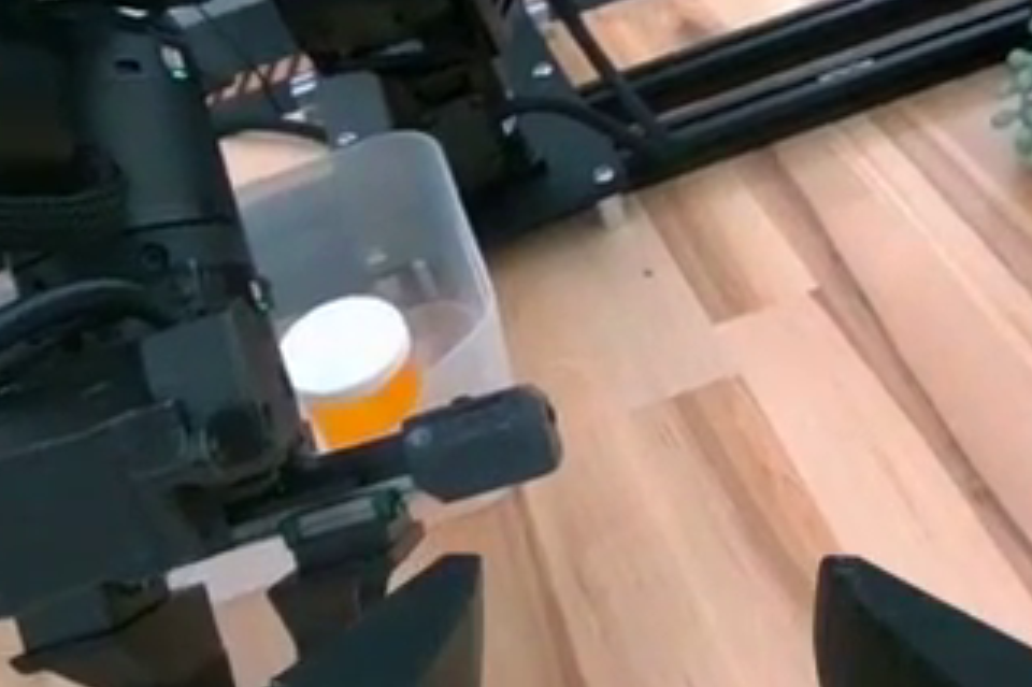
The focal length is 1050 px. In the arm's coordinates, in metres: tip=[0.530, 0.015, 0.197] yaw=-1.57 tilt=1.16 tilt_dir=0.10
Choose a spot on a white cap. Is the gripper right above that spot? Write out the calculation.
White cap: pixel (346, 343)
Going straight down, the gripper lands: below the image
Gap right in the image ≈ -0.114 m
Gap up in the image ≈ 0.202 m
Image right, in the arm's axes = (cos(yaw), sin(yaw)) = (cos(-1.57), sin(-1.57)) = (0.001, -1.000)
Image up, in the arm's axes = (-sin(yaw), cos(yaw)) = (1.000, 0.001)
Move = gap right × image right + gap up × image up = -0.114 × (0.001, -1.000) + 0.202 × (1.000, 0.001) = (0.202, 0.114) m
Target = tip + move = (0.530, 0.015) + (0.202, 0.114) = (0.732, 0.129) m
Distance to move = √(0.202² + 0.114²) = 0.232 m
Lined up (within 0.02 m)? 0.232 ≥ 0.02, so no
